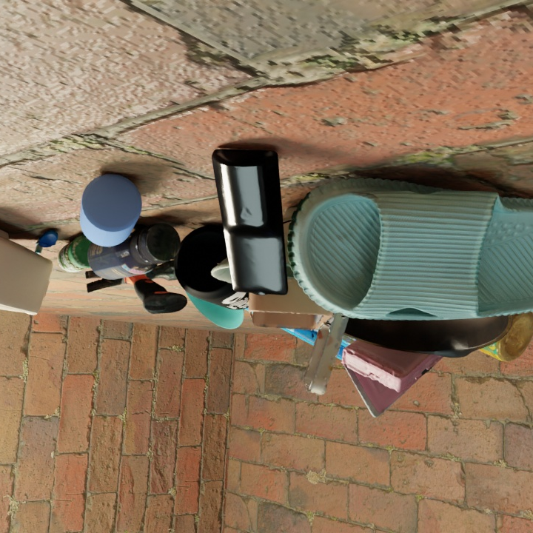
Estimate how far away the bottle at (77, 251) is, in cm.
87.1
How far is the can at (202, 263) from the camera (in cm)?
77.5
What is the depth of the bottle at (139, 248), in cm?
74.9
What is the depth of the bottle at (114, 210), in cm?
59.7
